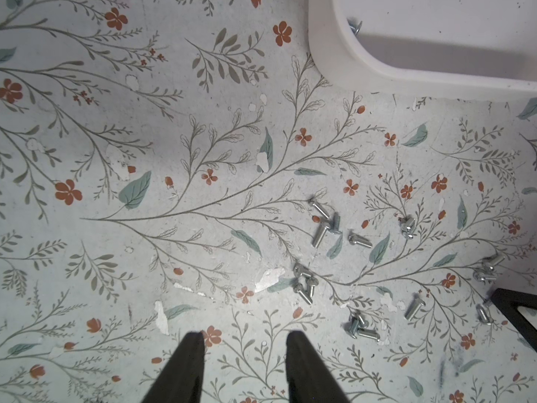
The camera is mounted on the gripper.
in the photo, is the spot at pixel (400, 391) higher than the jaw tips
No.
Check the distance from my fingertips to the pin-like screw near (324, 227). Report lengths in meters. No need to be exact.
The fingertips are 0.15 meters from the pin-like screw near (324, 227).
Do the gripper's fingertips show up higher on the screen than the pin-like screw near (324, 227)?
No.
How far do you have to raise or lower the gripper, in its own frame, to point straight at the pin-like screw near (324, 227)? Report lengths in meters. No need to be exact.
For the arm to point straight at the pin-like screw near (324, 227), its up/down shift in the end effector's frame is 0.03 meters down.
